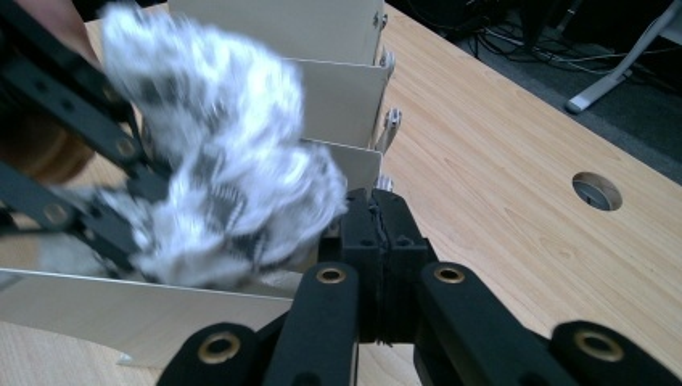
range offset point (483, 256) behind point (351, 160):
12 cm
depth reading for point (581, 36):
181 cm
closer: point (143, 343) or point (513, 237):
Point (143, 343)
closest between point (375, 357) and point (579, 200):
Point (375, 357)
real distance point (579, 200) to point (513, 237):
9 cm
